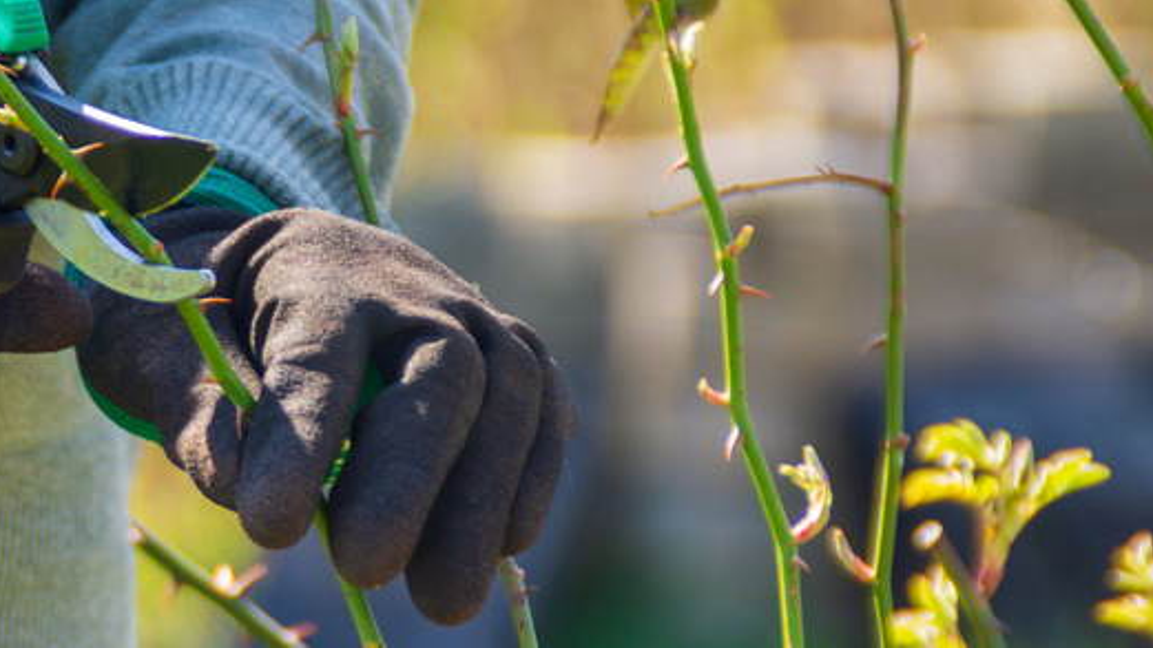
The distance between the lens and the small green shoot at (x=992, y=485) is 62.6cm.
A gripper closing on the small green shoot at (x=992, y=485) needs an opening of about 5.0cm.
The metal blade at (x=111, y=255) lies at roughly 59.1cm from the camera.
